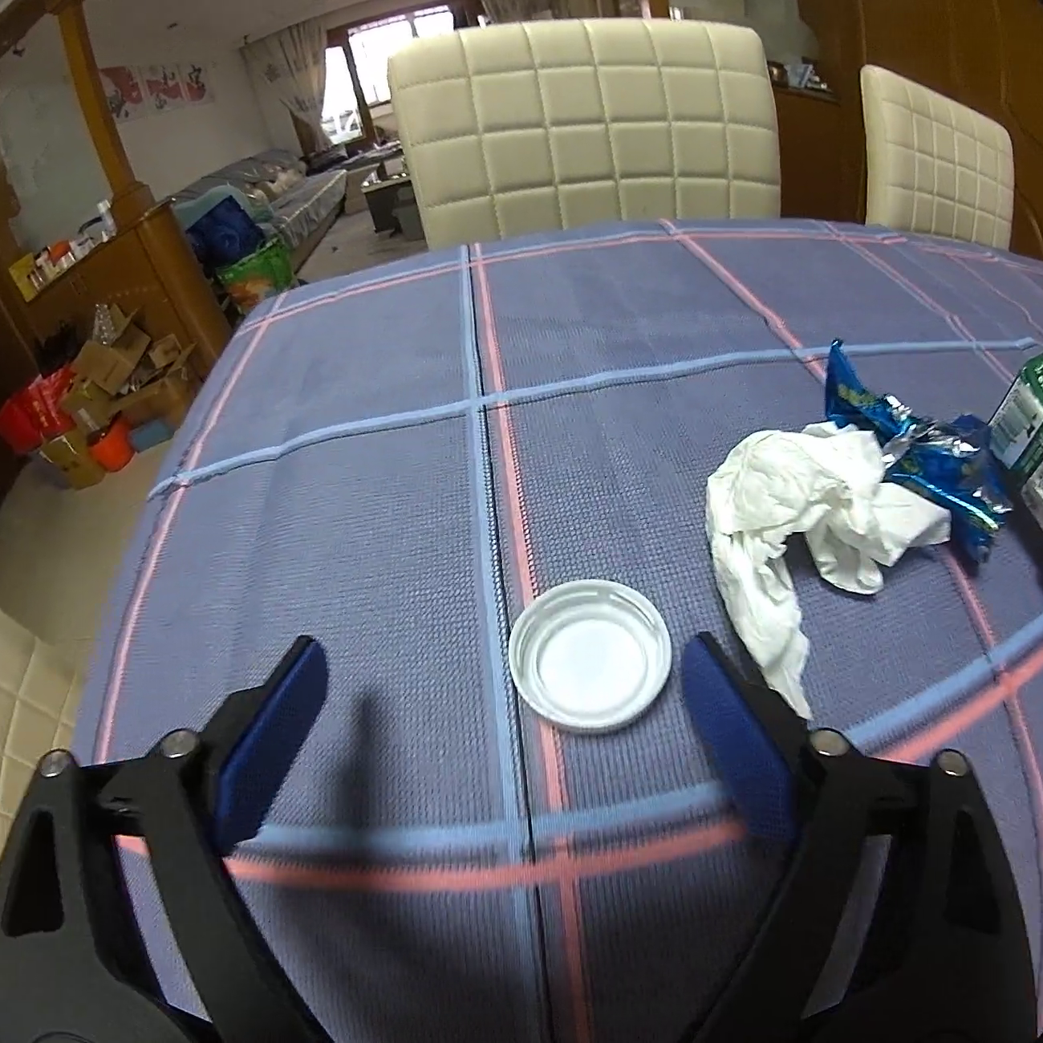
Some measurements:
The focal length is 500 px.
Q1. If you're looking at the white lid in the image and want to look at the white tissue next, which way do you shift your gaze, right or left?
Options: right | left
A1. right

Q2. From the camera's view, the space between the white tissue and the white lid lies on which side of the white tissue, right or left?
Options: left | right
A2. left

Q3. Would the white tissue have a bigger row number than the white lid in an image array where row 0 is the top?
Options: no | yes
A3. no

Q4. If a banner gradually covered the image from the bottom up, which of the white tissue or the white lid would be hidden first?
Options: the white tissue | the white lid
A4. the white lid

